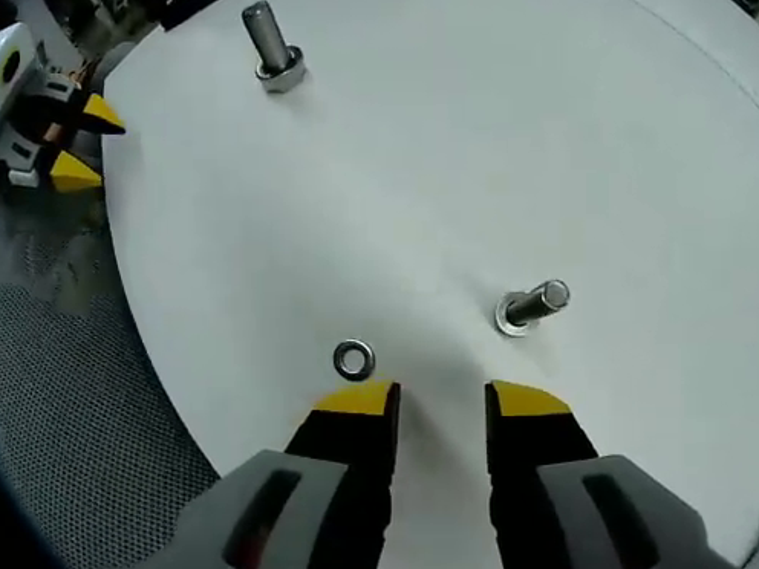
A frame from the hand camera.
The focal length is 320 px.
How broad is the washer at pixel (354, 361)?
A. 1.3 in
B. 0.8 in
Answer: B. 0.8 in
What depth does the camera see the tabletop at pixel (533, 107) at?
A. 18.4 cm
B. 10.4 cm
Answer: A. 18.4 cm
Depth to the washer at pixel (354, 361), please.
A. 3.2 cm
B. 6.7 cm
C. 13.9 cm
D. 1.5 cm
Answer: C. 13.9 cm
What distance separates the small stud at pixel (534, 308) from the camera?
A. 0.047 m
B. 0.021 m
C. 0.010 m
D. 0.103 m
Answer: D. 0.103 m
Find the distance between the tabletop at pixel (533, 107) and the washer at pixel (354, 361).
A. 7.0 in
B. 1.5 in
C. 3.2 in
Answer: A. 7.0 in
